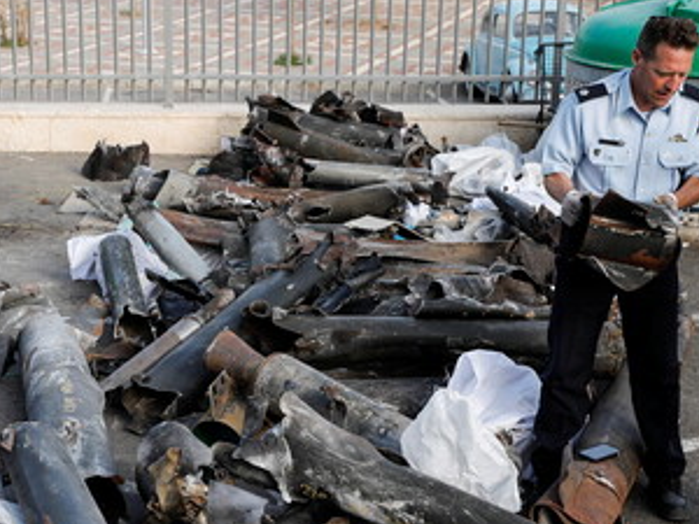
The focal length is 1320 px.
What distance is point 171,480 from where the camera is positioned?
504 centimetres

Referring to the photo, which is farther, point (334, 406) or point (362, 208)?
point (362, 208)

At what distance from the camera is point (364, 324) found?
7.28 m

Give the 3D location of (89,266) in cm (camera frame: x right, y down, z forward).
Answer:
(-179, 3, 906)

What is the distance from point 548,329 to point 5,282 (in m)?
4.15

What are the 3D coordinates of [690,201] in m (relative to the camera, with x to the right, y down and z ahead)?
(1.44, -0.25, 5.83)

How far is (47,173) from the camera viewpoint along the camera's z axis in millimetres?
12264

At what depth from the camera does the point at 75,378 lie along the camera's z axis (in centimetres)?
635

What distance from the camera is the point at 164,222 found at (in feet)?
30.9

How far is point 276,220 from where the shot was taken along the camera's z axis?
9.20 metres

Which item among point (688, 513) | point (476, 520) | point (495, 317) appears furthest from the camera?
point (495, 317)

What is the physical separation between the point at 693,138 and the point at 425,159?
5.73 meters

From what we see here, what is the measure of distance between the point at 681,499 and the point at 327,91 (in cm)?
698

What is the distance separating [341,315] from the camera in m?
7.61

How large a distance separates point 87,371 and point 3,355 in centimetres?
89

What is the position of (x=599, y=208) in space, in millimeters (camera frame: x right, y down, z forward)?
(1021, -211, 5597)

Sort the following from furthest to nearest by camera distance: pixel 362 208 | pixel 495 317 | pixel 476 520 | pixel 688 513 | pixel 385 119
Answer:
pixel 385 119 > pixel 362 208 > pixel 495 317 > pixel 688 513 > pixel 476 520

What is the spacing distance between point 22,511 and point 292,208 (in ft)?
18.1

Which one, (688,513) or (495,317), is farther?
(495,317)

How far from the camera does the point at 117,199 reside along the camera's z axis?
1108cm

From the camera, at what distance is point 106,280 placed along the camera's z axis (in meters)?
8.32

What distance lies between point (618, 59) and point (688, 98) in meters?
4.76

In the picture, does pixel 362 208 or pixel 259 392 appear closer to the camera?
pixel 259 392
